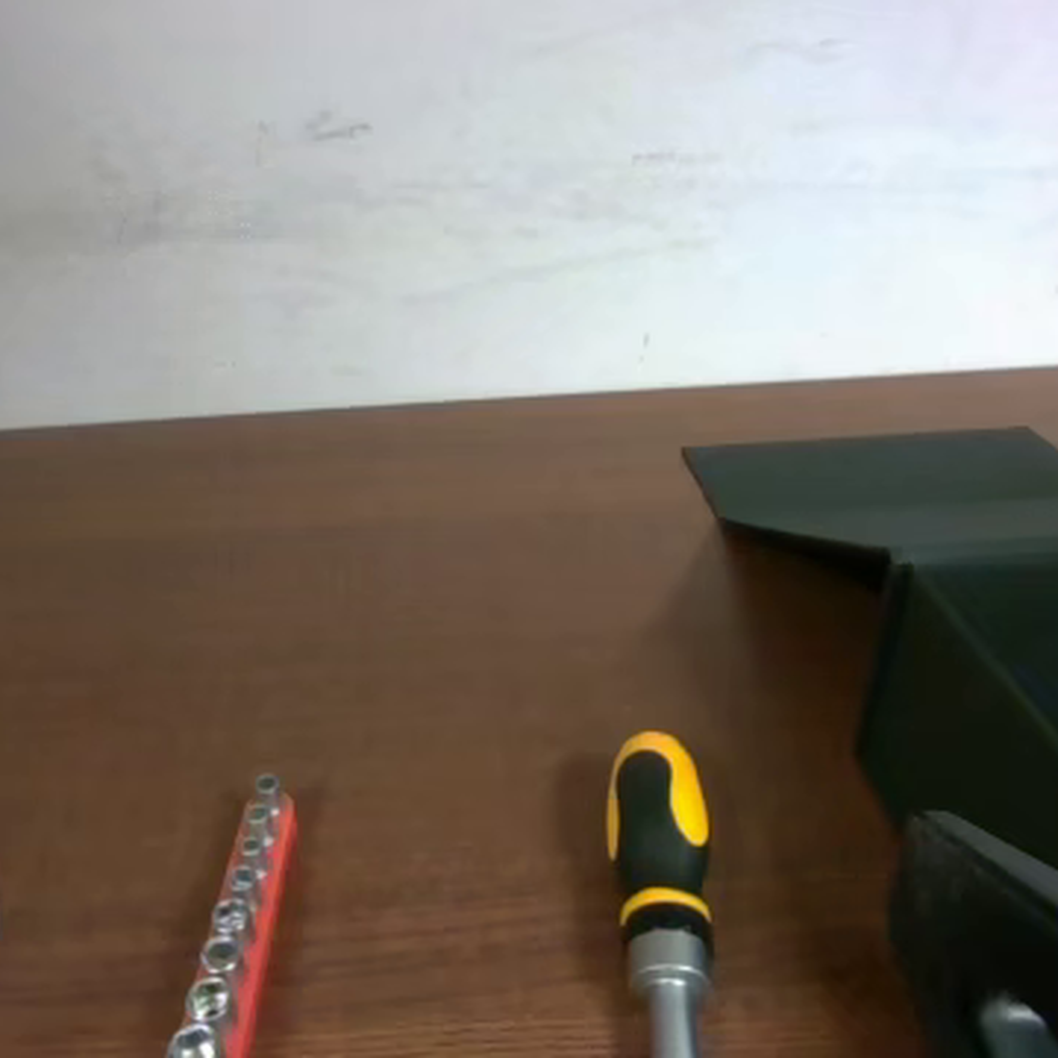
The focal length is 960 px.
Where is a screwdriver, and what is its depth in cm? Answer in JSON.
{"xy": [656, 794], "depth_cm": 28.8}
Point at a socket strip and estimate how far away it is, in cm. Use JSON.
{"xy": [230, 968], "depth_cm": 25.3}
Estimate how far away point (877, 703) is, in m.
0.32
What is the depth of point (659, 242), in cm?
57.7
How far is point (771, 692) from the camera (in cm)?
36.9
